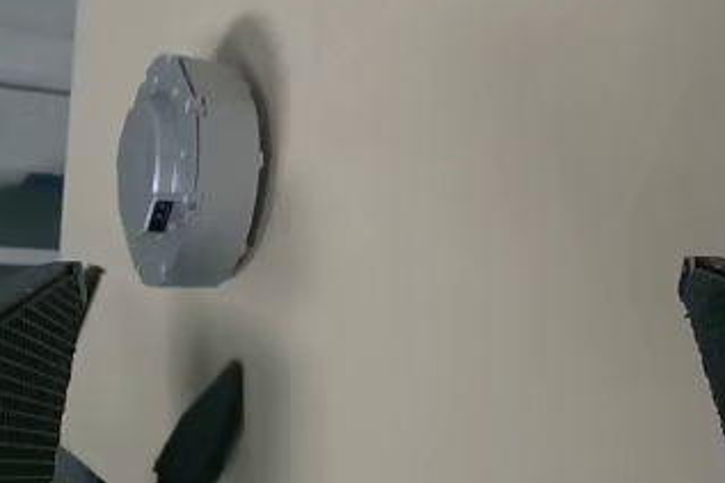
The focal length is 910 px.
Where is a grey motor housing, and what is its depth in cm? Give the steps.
Pixel: (190, 156)
Endpoints: (189, 58), (189, 284)
Apparent size = 284 − 58 = 226 px
Actual size ≈ 9.1 cm
Distance from the camera = focal length × actual size ÷ apparent size = 910 × 9.1 ÷ 226 = 36.6 cm
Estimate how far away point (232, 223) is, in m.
0.354
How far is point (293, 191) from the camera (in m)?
0.331
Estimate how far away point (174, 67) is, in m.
0.357
